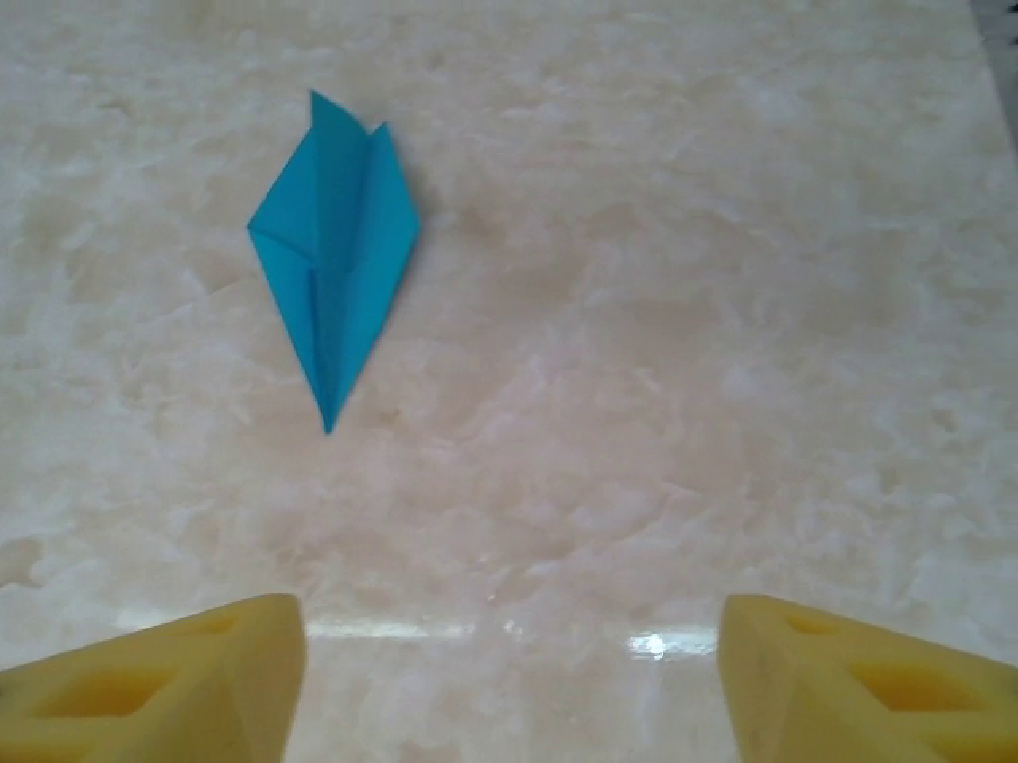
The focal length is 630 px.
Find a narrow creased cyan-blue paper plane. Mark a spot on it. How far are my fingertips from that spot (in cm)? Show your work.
Where the fingertips would meet: at (513, 624), depth ≈ 9.3 cm
Narrow creased cyan-blue paper plane: at (334, 229), depth ≈ 36.8 cm
Ahead = object depth - fingertip depth = 36.8 - 9.3 = 27.5 cm
Right of the fingertips ≈ -10.4 cm
Down from the fingertips ≈ -12.9 cm
Distance = sqrt(ahead^2 + right^2 + down^2) = sqrt(27.5^2 + (-10.4)^2 + (-12.9)^2) = 32.1 cm
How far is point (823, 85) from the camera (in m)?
0.42
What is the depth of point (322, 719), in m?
0.30
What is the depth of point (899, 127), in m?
0.40
